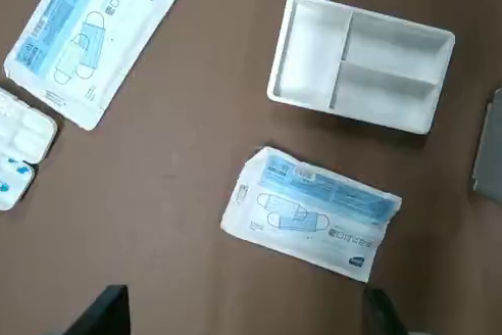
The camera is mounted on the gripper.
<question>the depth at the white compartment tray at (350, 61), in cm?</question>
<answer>56.5 centimetres</answer>
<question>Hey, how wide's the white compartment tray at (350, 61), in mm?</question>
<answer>144 millimetres</answer>
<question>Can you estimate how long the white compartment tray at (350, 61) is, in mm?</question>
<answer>235 millimetres</answer>
